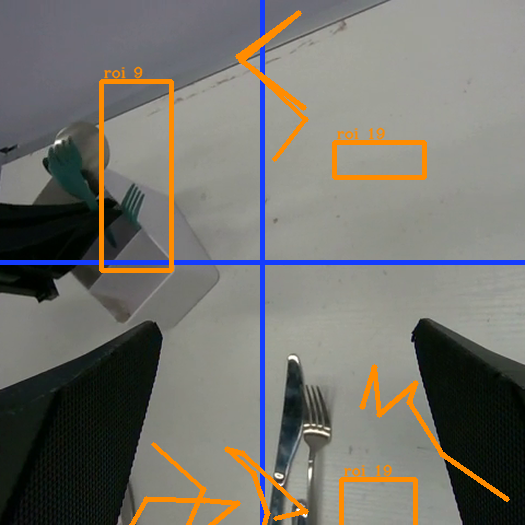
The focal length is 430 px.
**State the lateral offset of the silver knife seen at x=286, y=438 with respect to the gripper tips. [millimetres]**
4 millimetres to the left

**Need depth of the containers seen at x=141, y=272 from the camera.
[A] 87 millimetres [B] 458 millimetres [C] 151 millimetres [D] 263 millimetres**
B

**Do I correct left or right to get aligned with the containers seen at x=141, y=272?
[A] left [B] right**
A

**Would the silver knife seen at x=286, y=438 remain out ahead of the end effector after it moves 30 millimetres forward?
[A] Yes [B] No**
A

